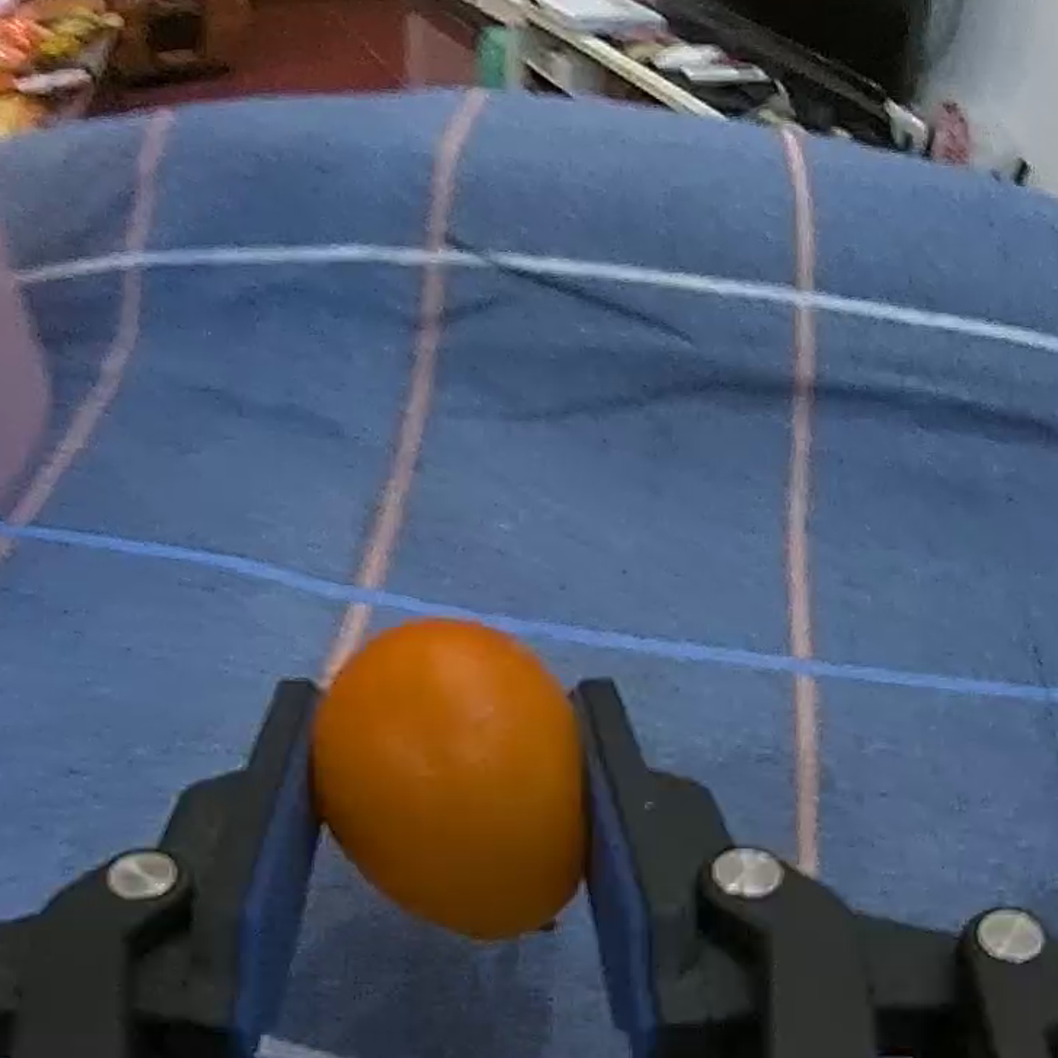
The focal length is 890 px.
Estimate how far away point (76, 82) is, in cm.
148.5
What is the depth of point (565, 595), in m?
0.181
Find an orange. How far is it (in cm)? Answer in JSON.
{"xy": [441, 750], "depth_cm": 9.6}
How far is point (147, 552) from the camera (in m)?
0.188
